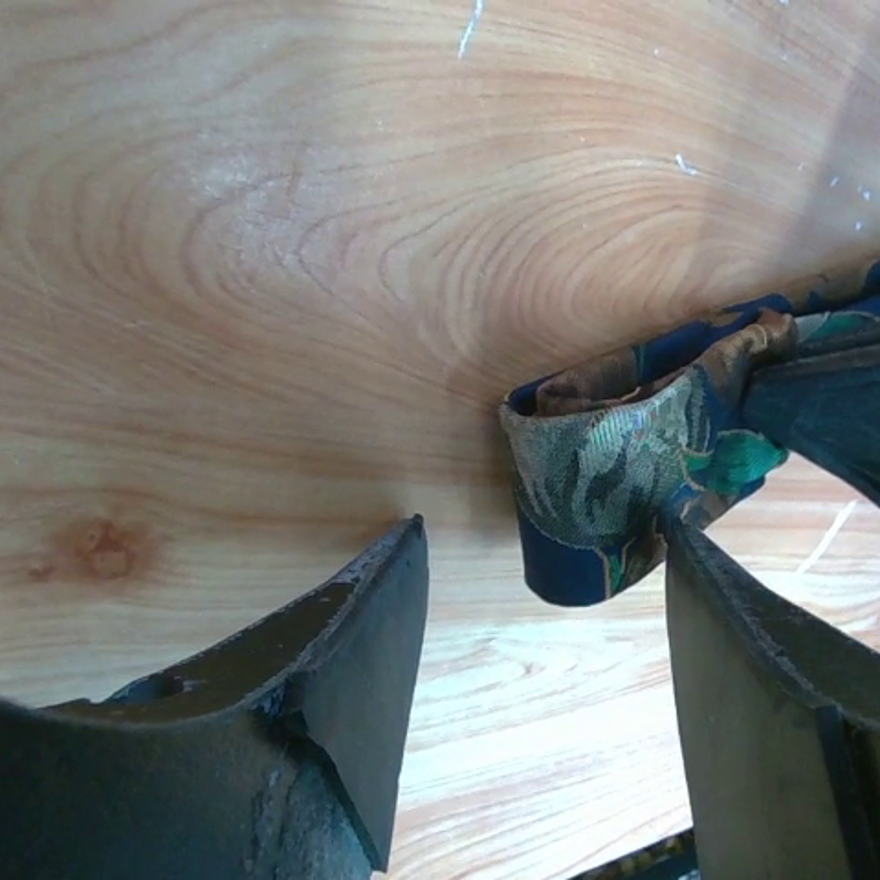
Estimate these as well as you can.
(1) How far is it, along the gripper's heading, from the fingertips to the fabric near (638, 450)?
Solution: Roughly 10mm.
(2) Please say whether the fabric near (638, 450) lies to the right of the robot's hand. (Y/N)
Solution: Y.
